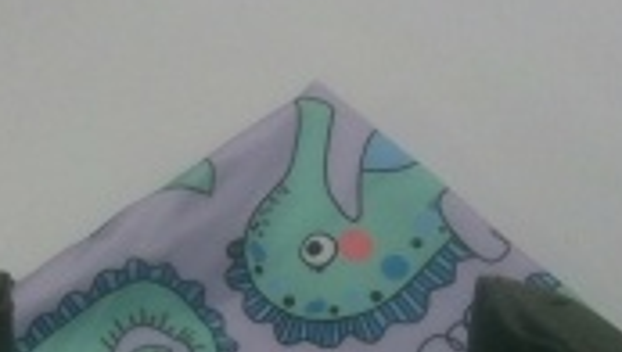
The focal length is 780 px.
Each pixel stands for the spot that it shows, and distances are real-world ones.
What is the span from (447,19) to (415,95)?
3.2 cm

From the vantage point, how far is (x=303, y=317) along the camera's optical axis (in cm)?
19.4

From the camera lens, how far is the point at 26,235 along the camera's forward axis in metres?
0.214

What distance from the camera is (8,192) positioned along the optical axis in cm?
22.2

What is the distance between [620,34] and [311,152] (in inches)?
3.80

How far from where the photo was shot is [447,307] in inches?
7.70

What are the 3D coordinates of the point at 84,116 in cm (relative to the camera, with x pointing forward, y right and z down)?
(23.8, -7.0, -1.9)

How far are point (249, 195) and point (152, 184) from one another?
0.104ft

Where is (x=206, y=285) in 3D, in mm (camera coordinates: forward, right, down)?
(195, -26, 28)

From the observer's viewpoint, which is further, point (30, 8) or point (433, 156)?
point (30, 8)

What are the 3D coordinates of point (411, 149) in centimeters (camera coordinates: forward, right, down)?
(22.4, 2.6, -0.7)

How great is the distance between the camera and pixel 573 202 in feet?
0.696

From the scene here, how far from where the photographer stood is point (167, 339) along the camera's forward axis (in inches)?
7.37

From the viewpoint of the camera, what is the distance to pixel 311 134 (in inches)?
8.65

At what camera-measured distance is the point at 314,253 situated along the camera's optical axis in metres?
0.202

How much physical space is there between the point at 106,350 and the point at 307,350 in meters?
0.050

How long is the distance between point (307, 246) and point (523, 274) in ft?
0.171

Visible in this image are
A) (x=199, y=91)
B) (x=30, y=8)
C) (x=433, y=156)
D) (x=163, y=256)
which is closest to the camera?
(x=163, y=256)

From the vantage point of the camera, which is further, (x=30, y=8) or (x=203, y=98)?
(x=30, y=8)

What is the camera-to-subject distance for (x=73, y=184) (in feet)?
0.733

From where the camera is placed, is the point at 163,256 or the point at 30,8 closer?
the point at 163,256

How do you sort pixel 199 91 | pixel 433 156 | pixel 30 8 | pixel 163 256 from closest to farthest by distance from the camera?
pixel 163 256
pixel 433 156
pixel 199 91
pixel 30 8

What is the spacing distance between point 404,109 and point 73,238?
0.100 meters
